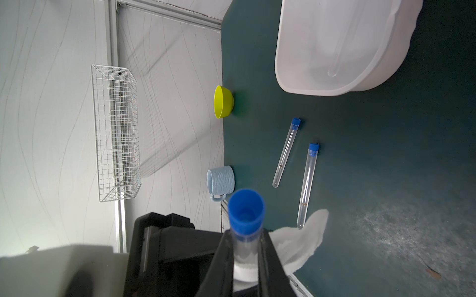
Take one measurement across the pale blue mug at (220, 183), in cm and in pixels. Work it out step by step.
Actual span ≈ 10.7 cm
Opposite edges: (207, 186), (234, 181)
Span in the image = sqrt((234 - 207)^2 + (186 - 181)^2) = 27 px
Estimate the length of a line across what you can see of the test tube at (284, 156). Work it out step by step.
Actual span ≈ 16.1 cm
Opposite edges: (274, 187), (297, 118)
Span in the image = sqrt((297 - 274)^2 + (187 - 118)^2) = 73 px
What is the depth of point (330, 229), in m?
0.266
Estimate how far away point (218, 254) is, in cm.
7.8
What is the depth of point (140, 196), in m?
0.640
